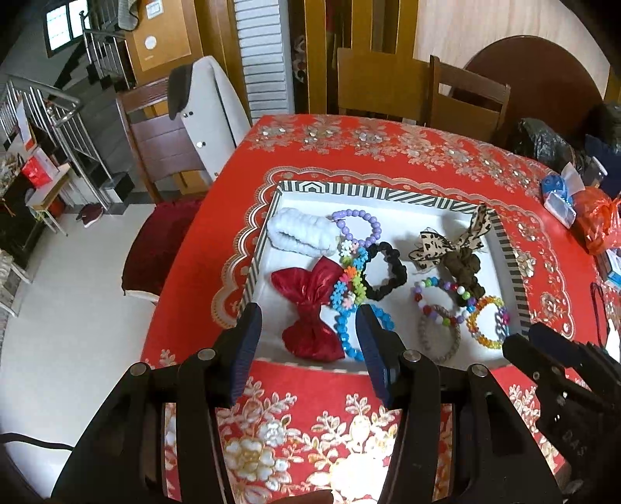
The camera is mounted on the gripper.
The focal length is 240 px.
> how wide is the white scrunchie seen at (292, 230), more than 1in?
yes
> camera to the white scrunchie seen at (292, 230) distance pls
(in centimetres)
about 26.1cm
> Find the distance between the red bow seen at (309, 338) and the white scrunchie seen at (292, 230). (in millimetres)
about 117mm
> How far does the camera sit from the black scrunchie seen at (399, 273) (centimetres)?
about 25.7cm
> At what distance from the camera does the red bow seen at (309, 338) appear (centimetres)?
about 21.1cm
